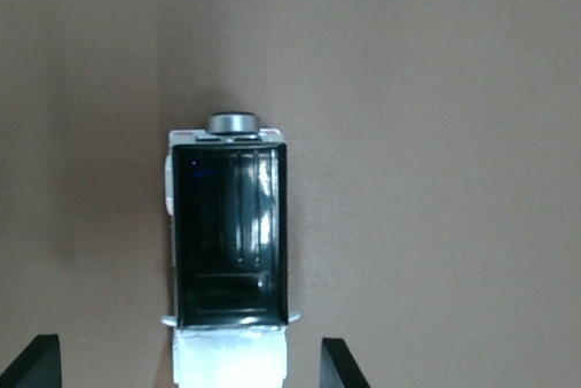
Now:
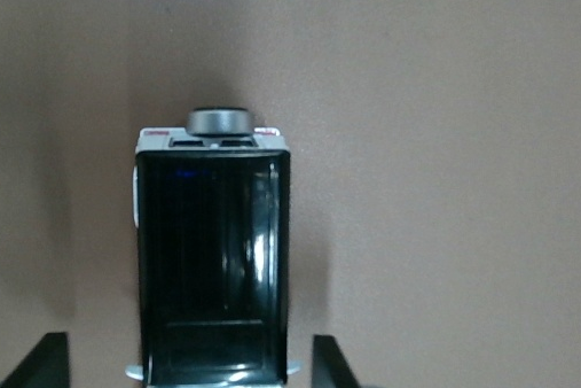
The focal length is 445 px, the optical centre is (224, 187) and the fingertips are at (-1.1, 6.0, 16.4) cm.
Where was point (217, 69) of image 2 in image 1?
[229, 83]
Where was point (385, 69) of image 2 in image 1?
[365, 80]
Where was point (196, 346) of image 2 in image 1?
[217, 293]
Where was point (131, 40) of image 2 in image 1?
[160, 61]
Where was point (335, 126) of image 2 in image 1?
[325, 127]
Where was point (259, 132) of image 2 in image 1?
[263, 131]
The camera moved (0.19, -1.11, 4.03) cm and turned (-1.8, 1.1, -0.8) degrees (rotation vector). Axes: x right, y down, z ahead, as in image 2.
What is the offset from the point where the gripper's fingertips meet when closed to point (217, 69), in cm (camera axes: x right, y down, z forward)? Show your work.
Same point in image 1: (229, 83)
Lens distortion: small
Corrected for the turn = (229, 83) rotated by (1.8, -1.1, 0.8) degrees = (222, 68)
Shift in x = 222 - 217 = 5 px, too small to triangulate
Estimated depth ≈ 16.8 cm
Right of the camera = (x - centre x) × depth / focal length = (217 - 224) × 16.8 / 445 = -0.3 cm
Down from the camera = (y - centre y) × depth / focal length = (69 - 187) × 16.8 / 445 = -4.5 cm
Offset = (right, down, depth) - fingertips = (-0.3, -4.5, 16.8) - (-1.1, 6.0, 16.4) = (0.8, -10.5, 0.4) cm
Between the fingers? no
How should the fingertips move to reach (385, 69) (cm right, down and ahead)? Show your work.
Same point in image 1: (365, 80)
Lens distortion: small
Corrected for the turn = (365, 80) rotated by (1.8, -1.1, 0.8) degrees = (358, 68)
Shift in x = 358 - 385 = -27 px
Pixels from centre = 358 - 224 = 134 px
Depth = (focal length × move right - pixels from centre × move ahead) / shift = (445 × 0.19 - 134 × 4.03) / (-27) = (84.55 - 540.02) / (-27) = -455.47 / (-27) = 16.9 cm
Right of the camera = (x - centre x) × depth / focal length = (385 - 224) × 16.9 / 445 = 6.1 cm
Down from the camera = (y - centre y) × depth / focal length = (69 - 187) × 16.9 / 445 = -4.5 cm
Offset = (right, down, depth) - fingertips = (6.1, -4.5, 16.9) - (-1.1, 6.0, 16.4) = (7.2, -10.5, 0.5) cm
Between the fingers? no
